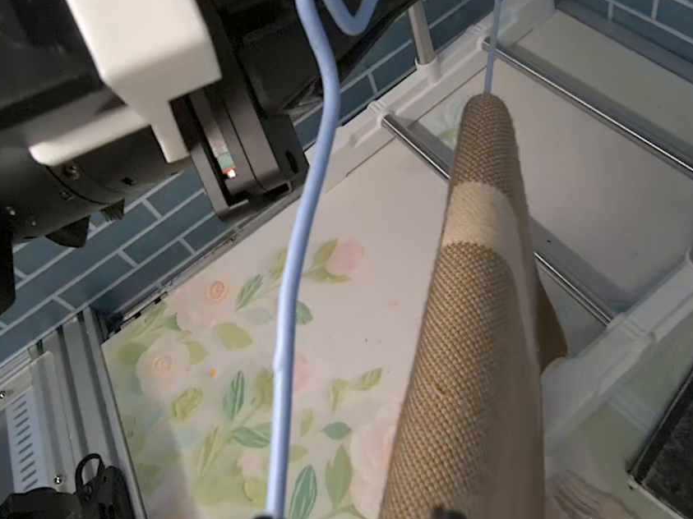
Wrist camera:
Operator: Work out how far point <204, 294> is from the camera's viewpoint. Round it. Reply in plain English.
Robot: The depth is 66 centimeters.
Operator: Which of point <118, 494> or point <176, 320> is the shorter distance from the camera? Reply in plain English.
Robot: Going with point <118, 494>.
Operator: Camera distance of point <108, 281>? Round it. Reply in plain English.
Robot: Point <108, 281> sits about 70 centimeters away.
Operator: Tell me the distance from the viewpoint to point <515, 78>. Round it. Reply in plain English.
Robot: It's 68 centimeters away.
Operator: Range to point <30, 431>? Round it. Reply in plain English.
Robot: Somewhere near 64 centimeters.
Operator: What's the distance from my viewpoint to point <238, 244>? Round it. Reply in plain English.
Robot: About 68 centimeters from the camera.
